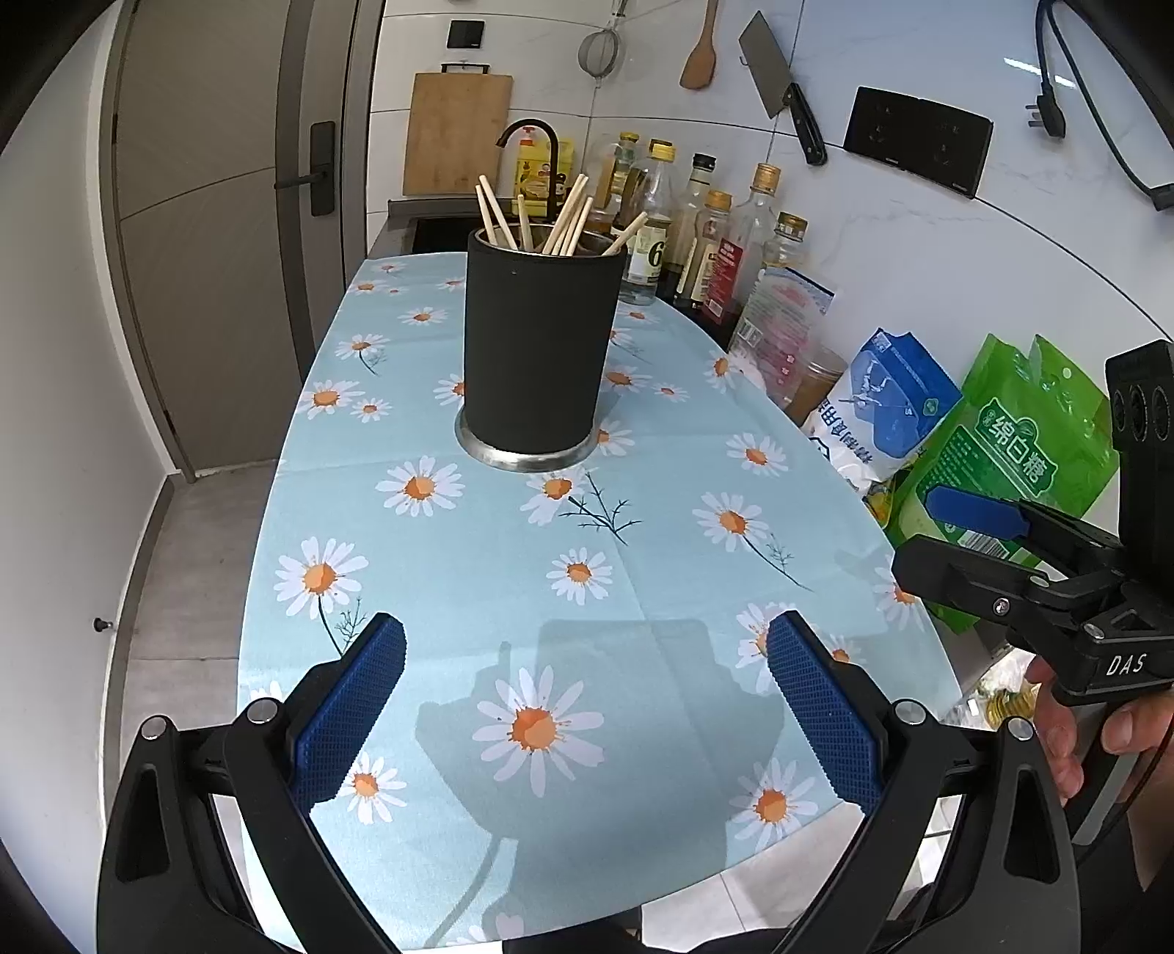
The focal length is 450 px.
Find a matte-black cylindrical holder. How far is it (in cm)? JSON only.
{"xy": [540, 316], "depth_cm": 26.0}
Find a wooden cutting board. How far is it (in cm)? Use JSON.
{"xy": [458, 114], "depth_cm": 82.4}
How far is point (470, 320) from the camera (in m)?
0.285
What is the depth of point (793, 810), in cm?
18.0
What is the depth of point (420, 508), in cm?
29.4
